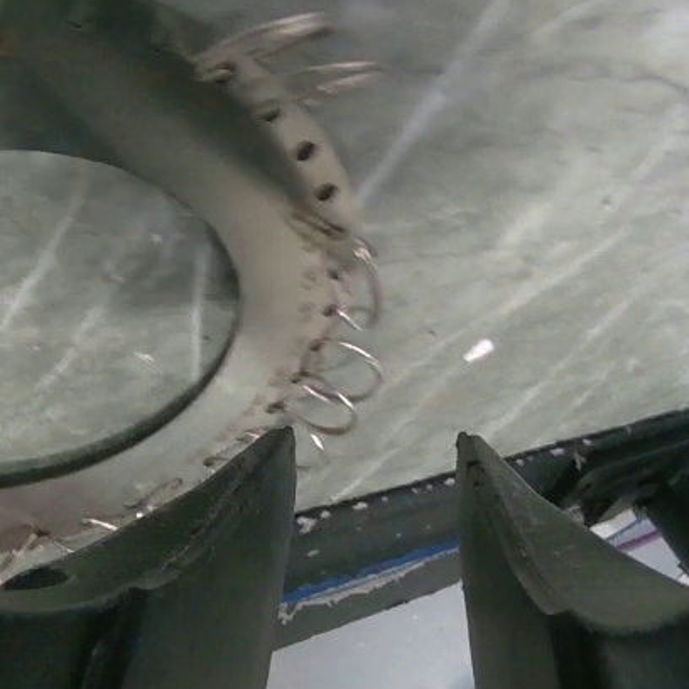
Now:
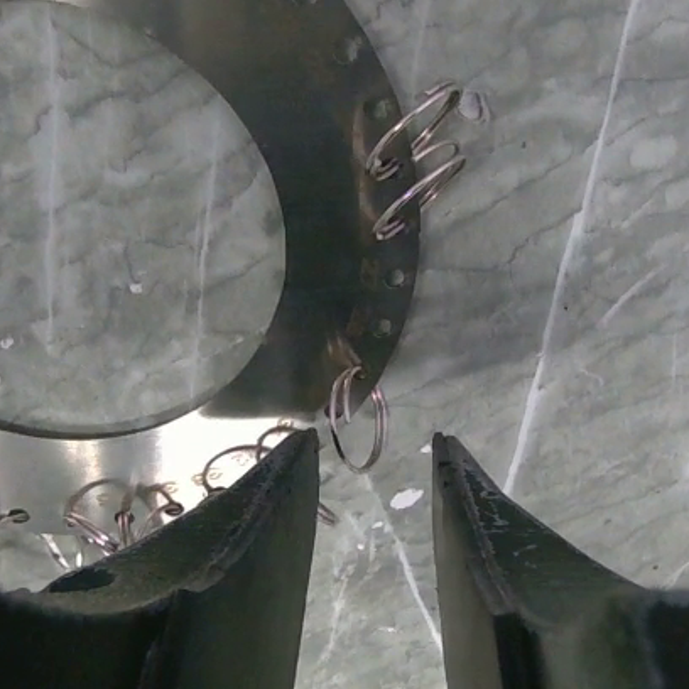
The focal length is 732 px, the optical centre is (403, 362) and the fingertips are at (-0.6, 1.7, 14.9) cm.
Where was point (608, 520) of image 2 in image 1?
[420, 272]
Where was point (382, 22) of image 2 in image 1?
out of view
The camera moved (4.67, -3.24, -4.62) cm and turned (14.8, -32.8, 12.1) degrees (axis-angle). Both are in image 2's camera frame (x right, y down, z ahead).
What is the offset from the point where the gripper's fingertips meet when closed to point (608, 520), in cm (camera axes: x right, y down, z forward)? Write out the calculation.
In image 1: (420, 272)
Lens distortion: small
Without the rotation = (420, 272) rotated by (-14.8, 32.8, -12.1) degrees = (895, 414)
Parallax in x = 895 − 608 = 287 px
Pixels from centre = 895 − 403 = 492 px
Depth = (focal length × move right − pixels from centre × move ahead) / parallax = (732 × 4.67 − 492 × (-4.62)) / 287 = (3418.44 − (-2273.04)) / 287 = 5691.48 / 287 = 19.8 cm
Right of the camera = (x − centre x) × depth / focal length = (608 − 403) × 19.8 / 732 = 5.5 cm
Down from the camera = (y − centre y) × depth / focal length = (520 − 362) × 19.8 / 732 = 4.3 cm
From the fingertips = (right, down, depth) − fingertips = (5.5, 4.3, 19.8) − (-0.6, 1.7, 14.9) = (6.1, 2.6, 4.9) cm
Between the fingers? no
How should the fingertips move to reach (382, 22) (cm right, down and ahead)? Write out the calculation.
In image 1: out of view, so can't triangulate
Estimated depth ≈ 13.1 cm
Right of the camera = (x − centre x) × depth / focal length = (382 − 403) × 13.1 / 732 = -0.4 cm
Down from the camera = (y − centre y) × depth / focal length = (22 − 362) × 13.1 / 732 = -6.1 cm
From the fingertips = (right, down, depth) − fingertips = (-0.4, -6.1, 13.1) − (-0.6, 1.7, 14.9) = (0.2, -7.8, -1.8) cm
Between the fingers? no
